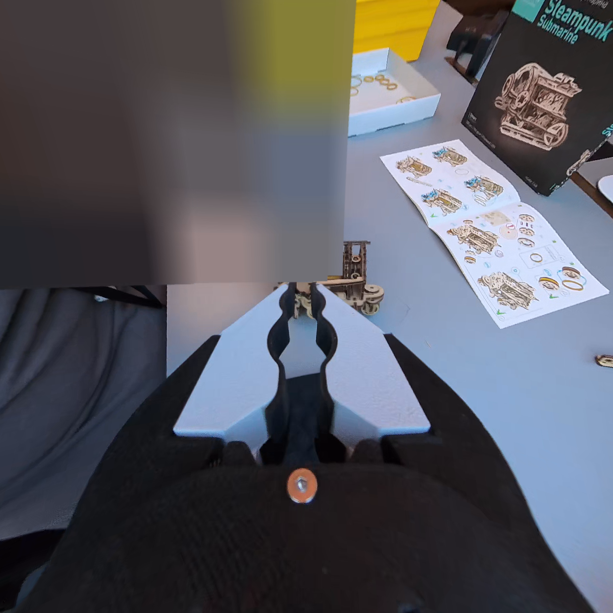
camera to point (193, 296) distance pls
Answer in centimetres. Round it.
31 centimetres
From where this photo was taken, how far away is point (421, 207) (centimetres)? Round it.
35 centimetres
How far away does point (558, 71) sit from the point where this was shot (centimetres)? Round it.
30 centimetres
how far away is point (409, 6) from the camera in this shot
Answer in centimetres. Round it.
46 centimetres
